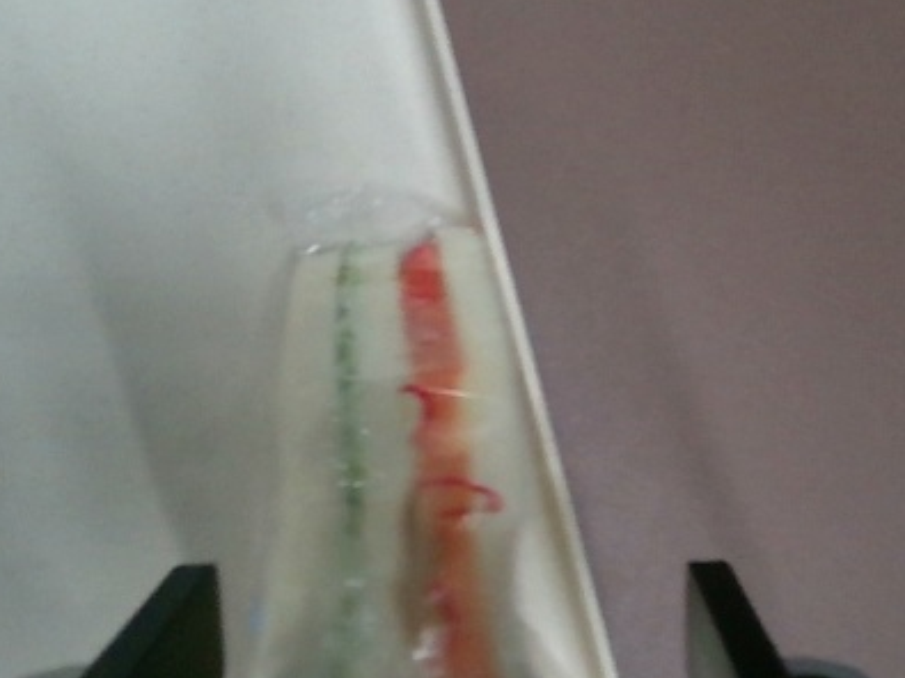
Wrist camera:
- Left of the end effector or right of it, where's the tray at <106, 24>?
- Left
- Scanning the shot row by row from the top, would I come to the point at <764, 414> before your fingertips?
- Yes
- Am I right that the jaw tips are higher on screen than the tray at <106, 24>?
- No
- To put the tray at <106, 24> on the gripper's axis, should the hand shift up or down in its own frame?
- Up
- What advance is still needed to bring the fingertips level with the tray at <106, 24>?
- 87 mm
